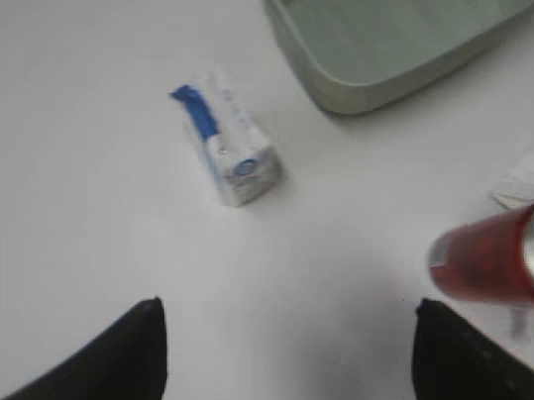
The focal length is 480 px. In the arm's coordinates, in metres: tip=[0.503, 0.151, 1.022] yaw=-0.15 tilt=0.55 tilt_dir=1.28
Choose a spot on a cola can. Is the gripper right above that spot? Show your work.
Cola can: at (529, 255)
Spot straight below the gripper: (256, 311)
Error right in the picture ≈ 0.126 m
Error up in the picture ≈ 0.032 m
Picture right, in the arm's axes = (cos(yaw), sin(yaw)) = (cos(-0.15), sin(-0.15)) = (0.989, -0.149)
Picture up, in the arm's axes = (-sin(yaw), cos(yaw)) = (0.149, 0.989)
Move = error right * picture right + error up * picture up = 0.126 * (0.989, -0.149) + 0.032 * (0.149, 0.989) = (0.129, 0.013) m
Target = tip + move = (0.503, 0.151) + (0.129, 0.013) = (0.632, 0.164) m
Distance to move = sqrt(0.129^2 + 0.013^2) = 0.130 m
Lined up (within 0.02 m)? 0.130 >= 0.02, so no
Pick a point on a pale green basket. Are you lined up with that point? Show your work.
Pale green basket: at (362, 46)
Spot straight below the gripper: (256, 311)
Error right in the picture ≈ 0.085 m
Error up in the picture ≈ 0.220 m
Picture right, in the arm's axes = (cos(yaw), sin(yaw)) = (cos(-0.15), sin(-0.15)) = (0.989, -0.149)
Picture up, in the arm's axes = (-sin(yaw), cos(yaw)) = (0.149, 0.989)
Move = error right * picture right + error up * picture up = 0.085 * (0.989, -0.149) + 0.220 * (0.149, 0.989) = (0.117, 0.205) m
Target = tip + move = (0.503, 0.151) + (0.117, 0.205) = (0.620, 0.356) m
Distance to move = sqrt(0.117^2 + 0.205^2) = 0.236 m
Lined up (within 0.02 m)? 0.236 >= 0.02, so no
